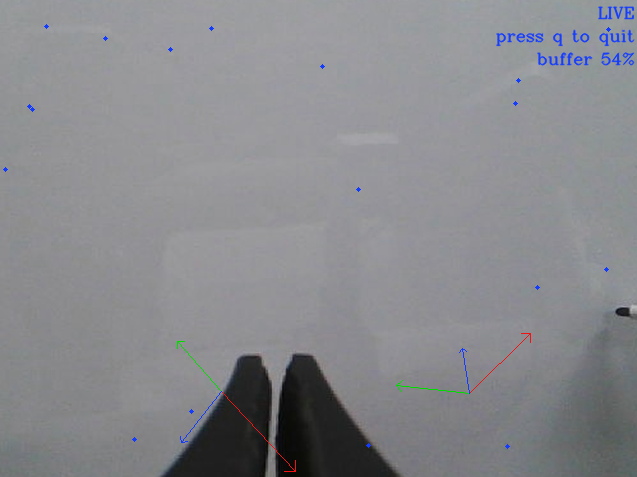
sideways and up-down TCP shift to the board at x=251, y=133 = 8 mm to the left, 16 mm up
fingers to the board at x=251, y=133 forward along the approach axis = 154 mm
